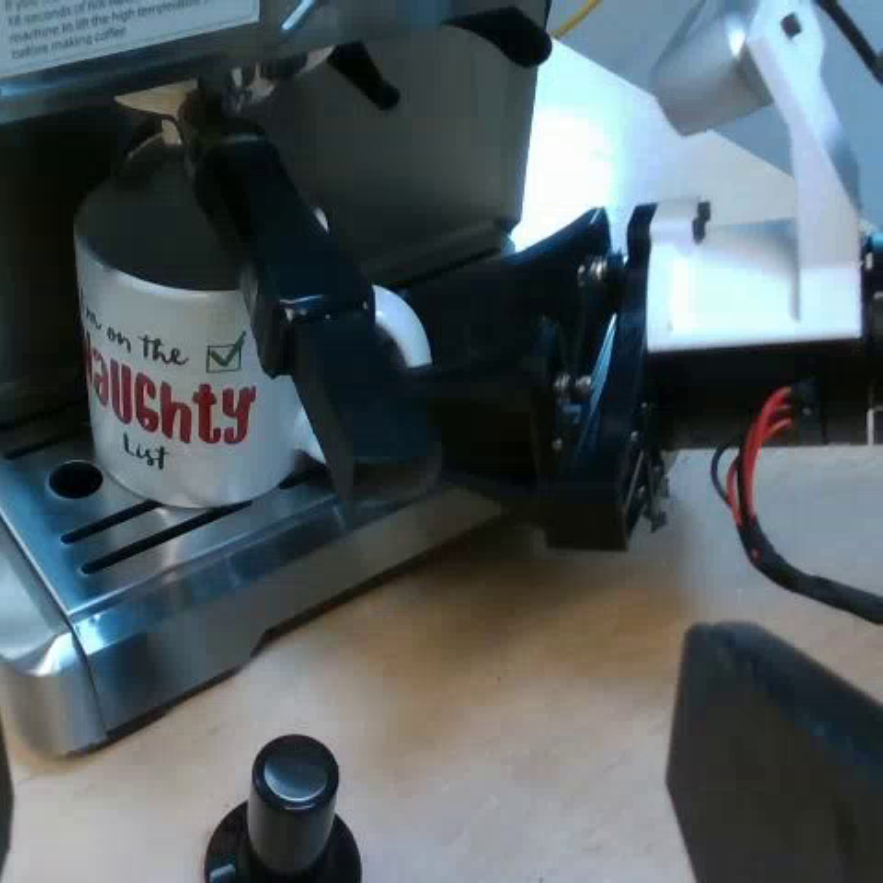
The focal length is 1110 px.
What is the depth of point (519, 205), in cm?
54.3
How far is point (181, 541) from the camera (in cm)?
38.1
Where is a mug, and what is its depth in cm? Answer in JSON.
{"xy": [197, 431], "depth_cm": 36.4}
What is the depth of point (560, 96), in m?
0.765
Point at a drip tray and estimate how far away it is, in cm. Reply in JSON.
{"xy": [170, 596], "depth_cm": 36.7}
